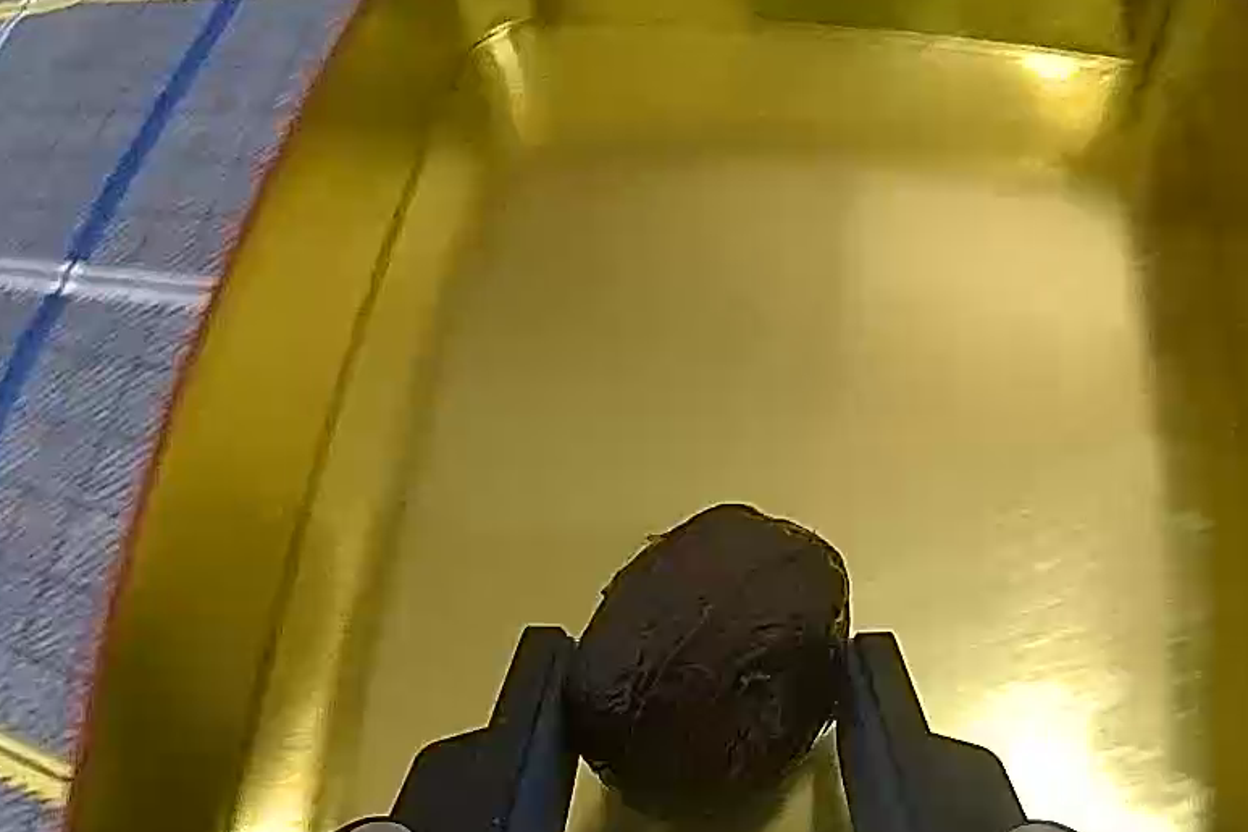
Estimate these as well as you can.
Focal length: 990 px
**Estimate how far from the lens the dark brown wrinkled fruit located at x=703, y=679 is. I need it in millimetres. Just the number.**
98

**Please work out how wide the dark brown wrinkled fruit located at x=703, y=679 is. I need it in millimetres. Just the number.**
29

